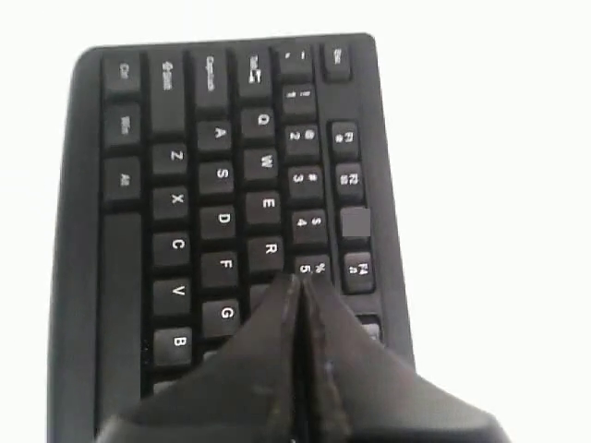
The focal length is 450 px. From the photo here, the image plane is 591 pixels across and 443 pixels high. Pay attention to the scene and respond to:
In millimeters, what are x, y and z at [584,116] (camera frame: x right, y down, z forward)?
(144, -43, 228)

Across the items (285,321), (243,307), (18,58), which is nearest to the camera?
(285,321)

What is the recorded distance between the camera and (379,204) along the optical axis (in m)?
0.196

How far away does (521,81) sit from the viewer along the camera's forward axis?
22.9 centimetres

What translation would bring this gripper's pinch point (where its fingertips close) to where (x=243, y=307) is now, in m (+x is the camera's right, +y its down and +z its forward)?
(-0.022, 0.008, 0.063)

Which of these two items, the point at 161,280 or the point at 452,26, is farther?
the point at 452,26

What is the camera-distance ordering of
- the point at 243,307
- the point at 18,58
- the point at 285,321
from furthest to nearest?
the point at 18,58, the point at 243,307, the point at 285,321

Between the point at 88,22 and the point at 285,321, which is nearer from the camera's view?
the point at 285,321

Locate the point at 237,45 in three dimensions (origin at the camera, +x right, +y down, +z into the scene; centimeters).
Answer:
(-2.6, -7.2, 20.8)

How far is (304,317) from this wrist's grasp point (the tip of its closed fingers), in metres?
0.024

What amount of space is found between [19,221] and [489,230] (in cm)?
21.1

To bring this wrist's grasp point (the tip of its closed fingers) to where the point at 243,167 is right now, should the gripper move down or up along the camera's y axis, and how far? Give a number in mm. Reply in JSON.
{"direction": "up", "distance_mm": 49}

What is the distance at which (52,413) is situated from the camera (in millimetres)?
176

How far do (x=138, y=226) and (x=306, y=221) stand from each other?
0.225 feet

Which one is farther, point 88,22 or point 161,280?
point 88,22

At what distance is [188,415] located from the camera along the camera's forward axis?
5.4cm

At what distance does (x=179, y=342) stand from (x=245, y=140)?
8.7cm

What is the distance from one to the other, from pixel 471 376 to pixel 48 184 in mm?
205

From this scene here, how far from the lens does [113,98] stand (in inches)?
7.87

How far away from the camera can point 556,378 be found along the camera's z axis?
20.4 centimetres

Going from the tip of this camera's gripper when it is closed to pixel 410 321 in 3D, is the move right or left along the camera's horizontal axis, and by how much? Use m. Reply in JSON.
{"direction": "right", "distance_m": 0.050}

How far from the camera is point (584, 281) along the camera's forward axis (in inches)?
8.37

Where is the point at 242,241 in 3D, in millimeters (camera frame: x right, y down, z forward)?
(-22, 16, 189)

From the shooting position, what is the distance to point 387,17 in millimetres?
232

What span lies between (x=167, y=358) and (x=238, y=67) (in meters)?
0.125

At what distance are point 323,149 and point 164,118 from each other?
0.070m

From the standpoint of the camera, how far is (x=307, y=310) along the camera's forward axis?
0.313 ft
